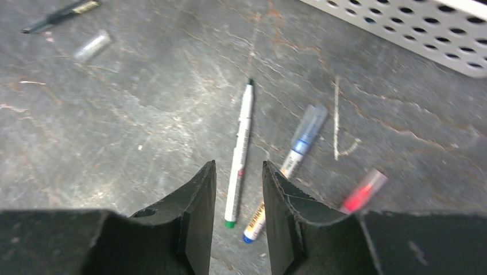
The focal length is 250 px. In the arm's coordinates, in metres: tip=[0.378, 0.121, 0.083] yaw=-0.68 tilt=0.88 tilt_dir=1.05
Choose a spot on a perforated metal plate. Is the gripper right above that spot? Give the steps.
Perforated metal plate: pixel (437, 28)
Going straight down, the gripper lands at: (256, 155)
Error right in the picture ≈ 0.115 m
Error up in the picture ≈ 0.081 m
Picture right, in the arm's axes = (cos(yaw), sin(yaw)) = (cos(-0.68), sin(-0.68)) = (0.778, -0.629)
Picture up, in the arm's axes = (-sin(yaw), cos(yaw)) = (0.629, 0.778)
Move = error right * picture right + error up * picture up = 0.115 * (0.778, -0.629) + 0.081 * (0.629, 0.778) = (0.140, -0.009) m
Target = tip + move = (0.378, 0.121) + (0.140, -0.009) = (0.518, 0.112) m
Length of the move = sqrt(0.140^2 + (-0.009)^2) = 0.140 m
Lined up (within 0.02 m)? 0.140 >= 0.02, so no
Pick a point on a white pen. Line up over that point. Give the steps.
White pen: pixel (247, 100)
Going straight down, the gripper lands at: (256, 155)
Error right in the picture ≈ -0.006 m
Error up in the picture ≈ 0.049 m
Picture right, in the arm's axes = (cos(yaw), sin(yaw)) = (cos(-0.68), sin(-0.68)) = (0.778, -0.629)
Picture up, in the arm's axes = (-sin(yaw), cos(yaw)) = (0.629, 0.778)
Move = error right * picture right + error up * picture up = -0.006 * (0.778, -0.629) + 0.049 * (0.629, 0.778) = (0.026, 0.042) m
Target = tip + move = (0.378, 0.121) + (0.026, 0.042) = (0.404, 0.163) m
Length of the move = sqrt(0.026^2 + 0.042^2) = 0.049 m
Already lined up (within 0.02 m)? 0.049 >= 0.02, so no
